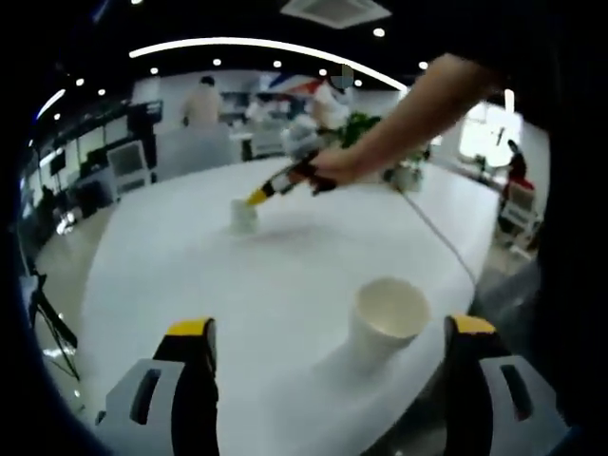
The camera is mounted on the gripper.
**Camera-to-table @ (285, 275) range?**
About 34.1 cm.

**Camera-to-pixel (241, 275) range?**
About 33.0 cm.

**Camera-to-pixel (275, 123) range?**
About 274.6 cm.

